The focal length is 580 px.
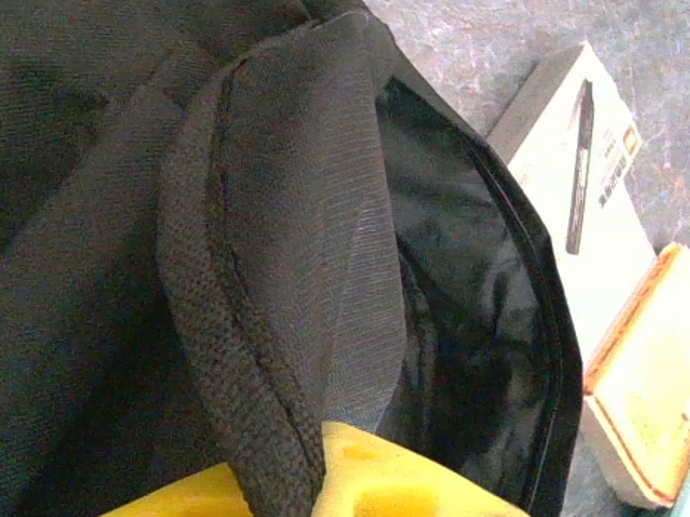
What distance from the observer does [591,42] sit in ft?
1.463

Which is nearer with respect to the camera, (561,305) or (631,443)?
(561,305)

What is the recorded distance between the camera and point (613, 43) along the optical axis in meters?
0.464

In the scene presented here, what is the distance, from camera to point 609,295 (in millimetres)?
440

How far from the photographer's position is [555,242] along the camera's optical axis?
0.355 metres

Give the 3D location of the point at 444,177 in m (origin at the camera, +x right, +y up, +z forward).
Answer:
(0.040, 0.033, 0.239)

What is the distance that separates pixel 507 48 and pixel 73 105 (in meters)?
0.294

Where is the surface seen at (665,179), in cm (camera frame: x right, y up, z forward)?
(26.6, 6.6, 50.5)

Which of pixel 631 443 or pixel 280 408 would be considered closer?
pixel 280 408

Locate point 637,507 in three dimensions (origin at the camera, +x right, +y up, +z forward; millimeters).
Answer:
(223, -191, 468)

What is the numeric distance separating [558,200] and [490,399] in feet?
0.476

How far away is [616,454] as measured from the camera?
0.417m

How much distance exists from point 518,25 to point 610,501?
348mm

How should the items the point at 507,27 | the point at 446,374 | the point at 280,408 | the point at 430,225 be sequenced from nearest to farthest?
the point at 280,408
the point at 430,225
the point at 446,374
the point at 507,27

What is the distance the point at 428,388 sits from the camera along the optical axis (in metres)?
0.282

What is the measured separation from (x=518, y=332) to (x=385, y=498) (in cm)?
20.9

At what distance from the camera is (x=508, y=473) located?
257 mm

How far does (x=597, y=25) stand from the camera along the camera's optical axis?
0.452 m

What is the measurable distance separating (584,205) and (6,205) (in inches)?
12.61

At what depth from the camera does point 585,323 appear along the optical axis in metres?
0.421

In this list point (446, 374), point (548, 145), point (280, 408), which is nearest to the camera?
point (280, 408)

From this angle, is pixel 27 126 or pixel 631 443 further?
pixel 631 443
